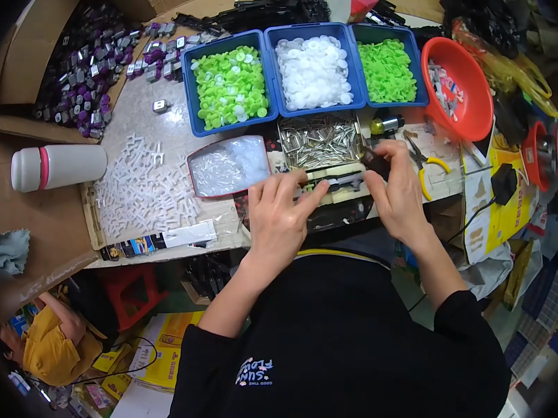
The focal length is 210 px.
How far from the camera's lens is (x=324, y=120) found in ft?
0.950

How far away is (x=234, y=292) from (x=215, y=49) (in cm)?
34.6

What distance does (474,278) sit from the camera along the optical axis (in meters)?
0.539

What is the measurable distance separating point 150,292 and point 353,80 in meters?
1.246

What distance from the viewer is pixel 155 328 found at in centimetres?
108.9

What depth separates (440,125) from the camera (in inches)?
11.67

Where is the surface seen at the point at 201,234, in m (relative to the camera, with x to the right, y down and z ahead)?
(-0.128, 0.042, 0.337)

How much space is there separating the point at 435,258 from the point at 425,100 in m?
0.244

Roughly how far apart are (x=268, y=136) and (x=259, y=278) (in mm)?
202

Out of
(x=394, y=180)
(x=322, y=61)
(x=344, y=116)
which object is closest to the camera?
(x=394, y=180)

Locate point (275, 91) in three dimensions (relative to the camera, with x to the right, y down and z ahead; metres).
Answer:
(-0.006, -0.152, 0.248)

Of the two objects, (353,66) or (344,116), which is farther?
(344,116)

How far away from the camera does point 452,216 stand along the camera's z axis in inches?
16.55

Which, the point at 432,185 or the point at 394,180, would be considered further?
the point at 432,185

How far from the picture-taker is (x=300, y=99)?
0.873 feet

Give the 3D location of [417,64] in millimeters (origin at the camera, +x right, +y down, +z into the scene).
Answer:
(218, -230, 227)

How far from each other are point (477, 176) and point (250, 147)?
1.505 feet

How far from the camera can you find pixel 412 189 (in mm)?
218

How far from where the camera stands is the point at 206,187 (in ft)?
1.061

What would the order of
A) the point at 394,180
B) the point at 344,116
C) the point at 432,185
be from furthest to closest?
the point at 432,185 → the point at 344,116 → the point at 394,180

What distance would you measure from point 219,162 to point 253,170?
0.197 ft

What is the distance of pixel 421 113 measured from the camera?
0.962ft

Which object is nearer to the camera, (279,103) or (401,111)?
(279,103)
